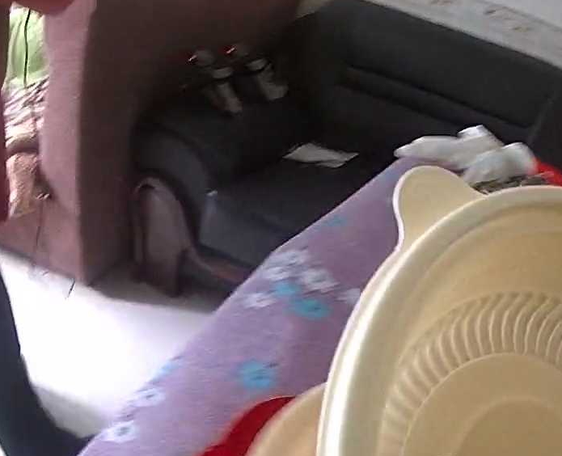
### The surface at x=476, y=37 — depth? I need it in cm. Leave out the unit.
148.9

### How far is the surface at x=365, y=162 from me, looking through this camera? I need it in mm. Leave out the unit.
1517

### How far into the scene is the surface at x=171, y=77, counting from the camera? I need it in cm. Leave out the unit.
133.6

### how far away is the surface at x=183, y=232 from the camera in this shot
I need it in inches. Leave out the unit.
54.7

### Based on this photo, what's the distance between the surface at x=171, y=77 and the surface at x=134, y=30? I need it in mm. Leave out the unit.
211

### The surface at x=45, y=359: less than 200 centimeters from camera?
Yep

